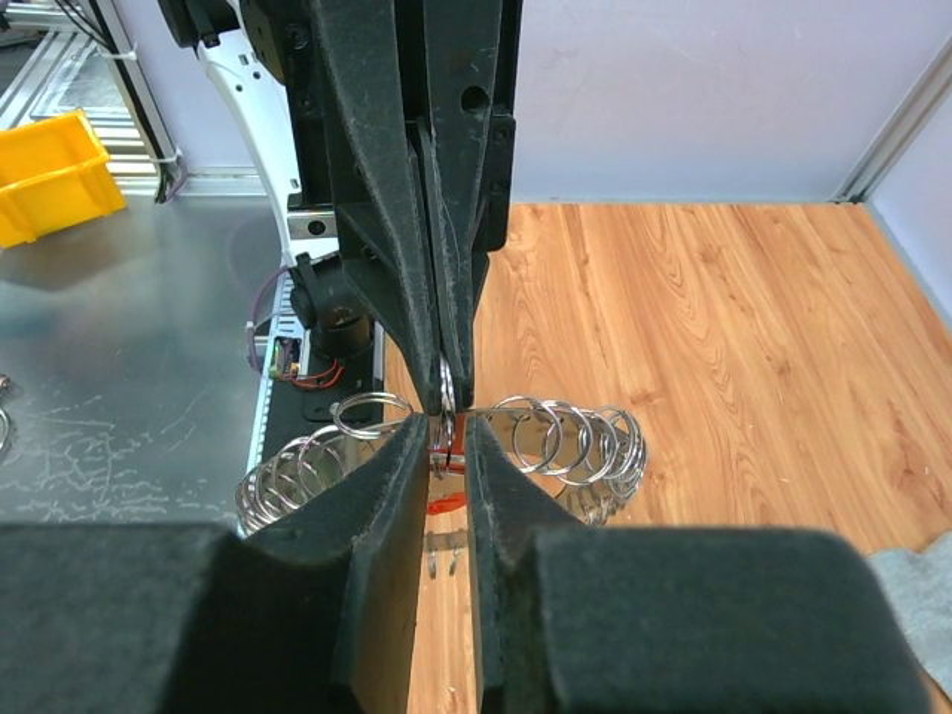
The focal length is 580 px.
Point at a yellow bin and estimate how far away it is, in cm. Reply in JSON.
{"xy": [57, 185], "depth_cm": 67.9}
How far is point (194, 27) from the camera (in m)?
0.454
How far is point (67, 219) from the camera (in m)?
0.717
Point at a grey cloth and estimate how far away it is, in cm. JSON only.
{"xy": [917, 580], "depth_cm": 52.1}
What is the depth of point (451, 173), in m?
0.154
